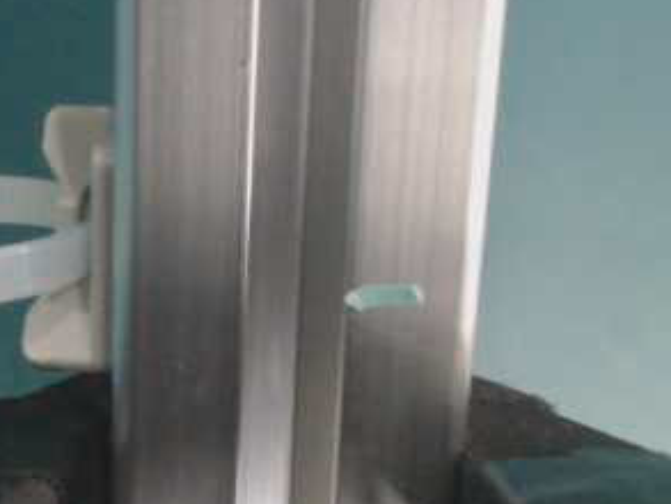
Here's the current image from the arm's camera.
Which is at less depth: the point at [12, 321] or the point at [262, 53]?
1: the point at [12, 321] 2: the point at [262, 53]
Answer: 2
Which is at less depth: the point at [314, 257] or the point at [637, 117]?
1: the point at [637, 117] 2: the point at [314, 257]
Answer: 2
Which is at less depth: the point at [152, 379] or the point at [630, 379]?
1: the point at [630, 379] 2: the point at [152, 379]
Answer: 2
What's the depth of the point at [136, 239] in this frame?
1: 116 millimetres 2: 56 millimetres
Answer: 1
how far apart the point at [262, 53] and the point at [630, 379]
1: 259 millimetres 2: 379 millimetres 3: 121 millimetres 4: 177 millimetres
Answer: 3
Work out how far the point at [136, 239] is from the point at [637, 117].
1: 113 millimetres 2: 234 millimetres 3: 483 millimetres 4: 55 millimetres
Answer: 1
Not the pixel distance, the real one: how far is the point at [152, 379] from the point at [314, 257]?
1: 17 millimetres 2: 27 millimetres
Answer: 1
